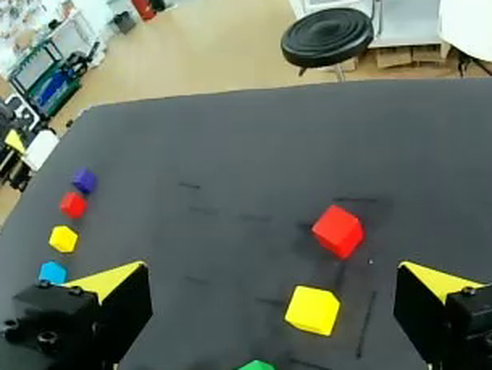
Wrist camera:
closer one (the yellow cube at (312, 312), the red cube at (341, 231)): the yellow cube
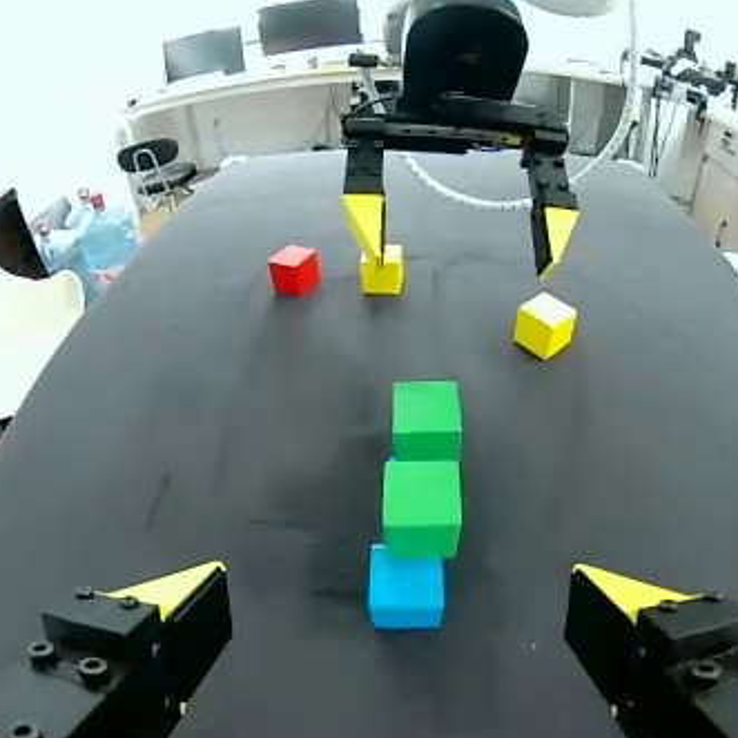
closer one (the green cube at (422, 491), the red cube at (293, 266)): the green cube
